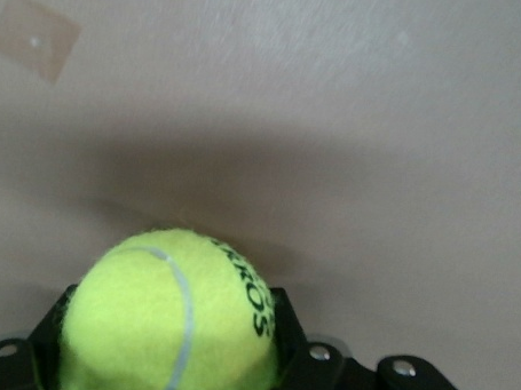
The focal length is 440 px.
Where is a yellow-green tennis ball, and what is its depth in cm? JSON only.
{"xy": [168, 327], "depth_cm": 11.5}
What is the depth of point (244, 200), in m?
0.163
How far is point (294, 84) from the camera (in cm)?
15.5
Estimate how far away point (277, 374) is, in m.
0.125
